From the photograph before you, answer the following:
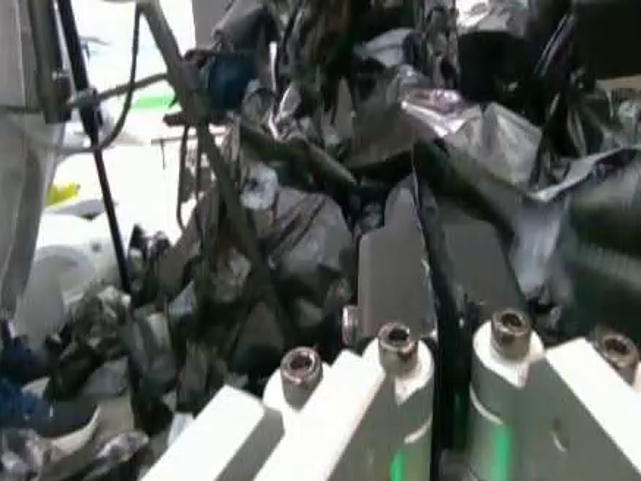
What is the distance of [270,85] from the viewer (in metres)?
0.85

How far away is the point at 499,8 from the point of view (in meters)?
0.75

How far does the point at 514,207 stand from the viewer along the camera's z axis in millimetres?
624

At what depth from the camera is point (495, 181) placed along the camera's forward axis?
0.63 m

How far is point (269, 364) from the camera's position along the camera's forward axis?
28.95 inches
